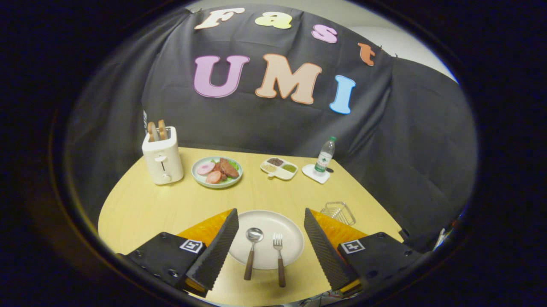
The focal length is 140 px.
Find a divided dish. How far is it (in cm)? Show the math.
Position in the image: (279, 168)
Opposite edges: (262, 163), (295, 174)
Size in pixels = √((295 - 262)² + (174 - 163)²) = 35 px
Actual size ≈ 16.4 cm
Depth = focal length × actual size / size in pixels = 140 × 16.4 / 35 = 65.6 cm
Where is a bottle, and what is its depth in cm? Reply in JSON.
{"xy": [325, 156], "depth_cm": 64.1}
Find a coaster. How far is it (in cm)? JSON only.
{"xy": [315, 174], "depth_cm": 68.6}
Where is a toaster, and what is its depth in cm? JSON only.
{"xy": [162, 158], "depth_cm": 32.5}
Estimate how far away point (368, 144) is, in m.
1.050
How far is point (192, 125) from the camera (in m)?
0.706
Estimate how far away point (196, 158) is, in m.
0.575
